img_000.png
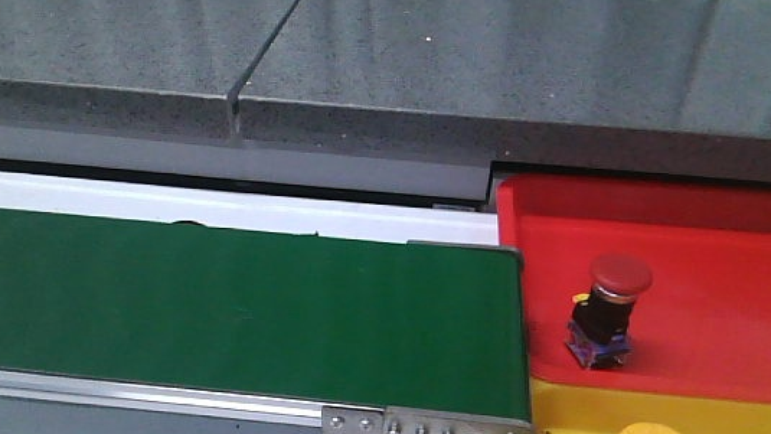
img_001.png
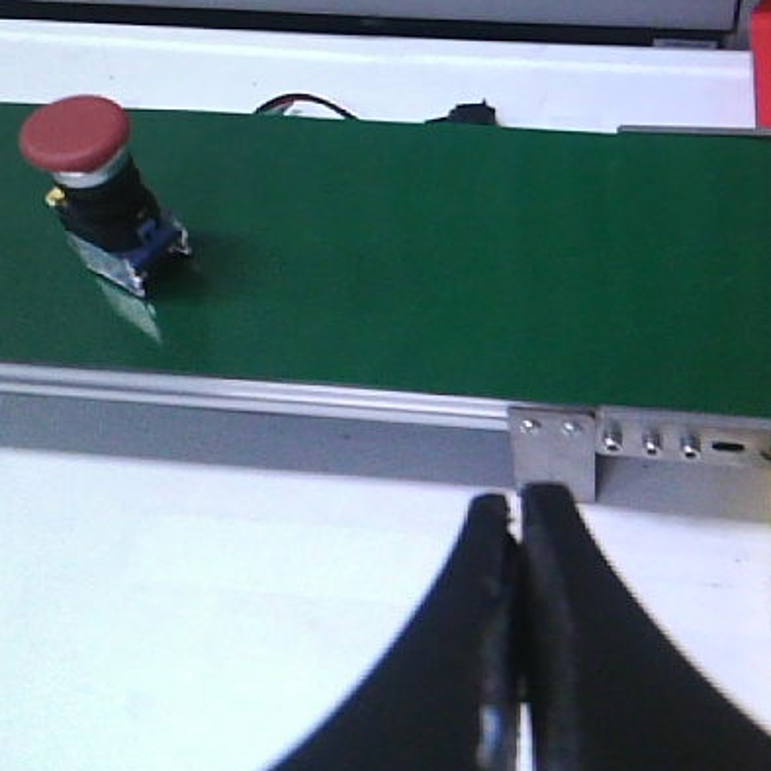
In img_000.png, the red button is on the right.
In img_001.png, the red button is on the left.
